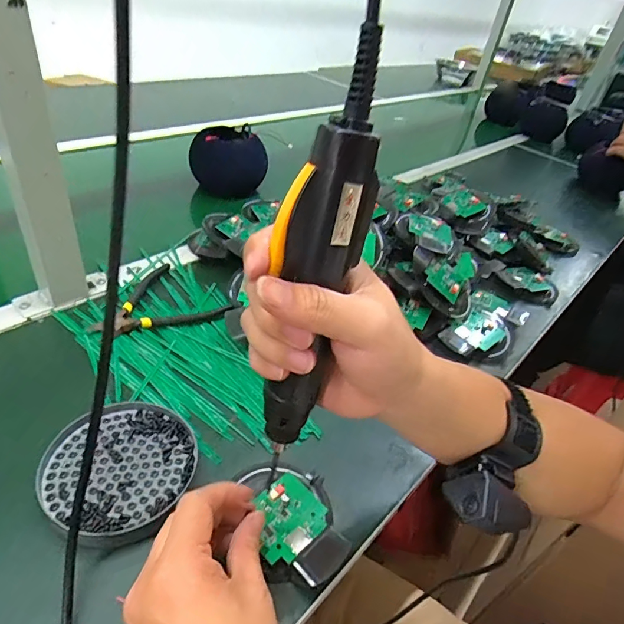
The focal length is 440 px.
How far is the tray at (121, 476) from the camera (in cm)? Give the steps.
Edge pixels: (35, 474), (194, 474)
Physical size parallel to the image plane ≈ 12.7 cm
Apparent size = 194 − 35 = 159 px
Distance = focal length × physical size ÷ apparent size = 440 × 12.7 ÷ 159 = 35.1 cm
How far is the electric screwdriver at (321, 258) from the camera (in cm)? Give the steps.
Edge pixels: (362, 130), (274, 448)
Physical size parallel to the image plane ≈ 18.0 cm
Apparent size = √((362 − 274)² + (448 − 130)²) = 330 px
Distance = focal length × physical size ÷ apparent size = 440 × 18.0 ÷ 330 = 24.0 cm
